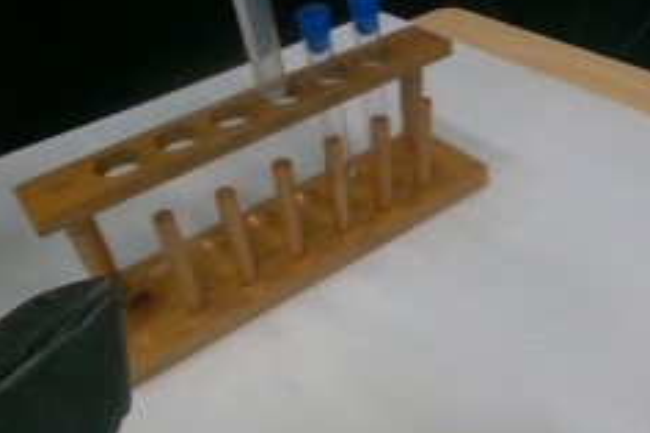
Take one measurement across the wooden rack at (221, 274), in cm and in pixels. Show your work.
Physical size ~ 10.5 cm
Edges: (224, 101), (315, 283)
Size in pixels = sqrt((315 - 224)**2 + (283 - 101)**2) = 203 px
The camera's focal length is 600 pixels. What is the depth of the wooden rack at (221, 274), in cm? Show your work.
Distance = focal length * physical size / size in pixels = 600 * 10.5 / 203 = 31.0 cm
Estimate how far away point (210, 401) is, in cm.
27.6
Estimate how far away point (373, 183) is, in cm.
36.4
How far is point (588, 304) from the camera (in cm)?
30.0
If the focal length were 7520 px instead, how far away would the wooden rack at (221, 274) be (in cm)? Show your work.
Distance = focal length * physical size / size in pixels = 7520 * 10.5 / 203 = 389.0 cm
